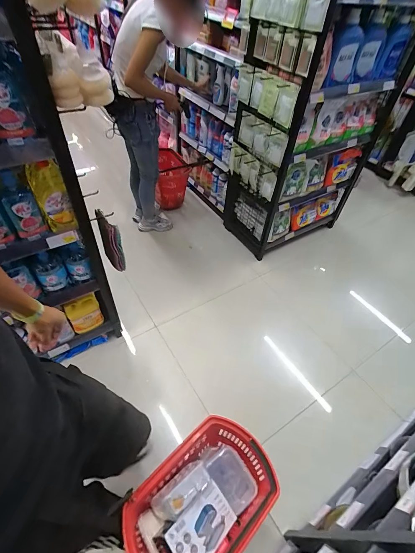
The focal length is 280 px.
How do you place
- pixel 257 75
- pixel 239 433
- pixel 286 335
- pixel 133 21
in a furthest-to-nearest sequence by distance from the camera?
pixel 286 335
pixel 257 75
pixel 133 21
pixel 239 433

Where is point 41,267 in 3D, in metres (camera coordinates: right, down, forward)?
(-0.644, -0.036, 1.093)

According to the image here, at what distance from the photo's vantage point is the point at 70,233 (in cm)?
101.7

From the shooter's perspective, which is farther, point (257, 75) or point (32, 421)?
point (257, 75)

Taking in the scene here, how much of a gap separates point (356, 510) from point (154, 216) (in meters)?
2.021

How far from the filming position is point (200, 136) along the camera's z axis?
229.5 cm

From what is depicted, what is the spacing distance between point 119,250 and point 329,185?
1615mm

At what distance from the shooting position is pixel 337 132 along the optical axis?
171.0 centimetres

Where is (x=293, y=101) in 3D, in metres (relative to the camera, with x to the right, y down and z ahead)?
(0.402, -0.819, 1.319)

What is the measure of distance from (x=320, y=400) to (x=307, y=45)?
1.666m

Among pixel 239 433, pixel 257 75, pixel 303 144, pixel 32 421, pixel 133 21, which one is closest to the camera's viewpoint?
pixel 32 421

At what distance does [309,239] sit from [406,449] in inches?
65.89

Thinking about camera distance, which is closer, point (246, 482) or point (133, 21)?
point (246, 482)

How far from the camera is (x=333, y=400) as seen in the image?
1.532 m

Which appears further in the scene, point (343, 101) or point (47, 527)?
point (343, 101)

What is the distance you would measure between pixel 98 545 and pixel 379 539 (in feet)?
2.967

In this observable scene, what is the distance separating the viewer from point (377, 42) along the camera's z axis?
56.25 inches

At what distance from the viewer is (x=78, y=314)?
137.6 centimetres

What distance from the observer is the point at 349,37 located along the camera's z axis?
127.2 cm

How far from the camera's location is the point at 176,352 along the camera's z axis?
1.793m

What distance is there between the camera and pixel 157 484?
3.034 feet

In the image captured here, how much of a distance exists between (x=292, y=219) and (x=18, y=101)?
1.765 meters

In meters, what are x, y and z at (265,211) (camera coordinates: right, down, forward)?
(0.395, -0.443, 1.920)
